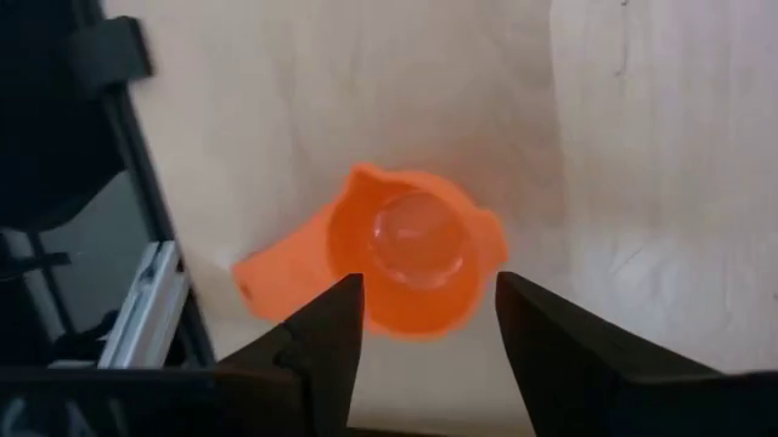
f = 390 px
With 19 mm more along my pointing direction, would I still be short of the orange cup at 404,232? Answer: yes
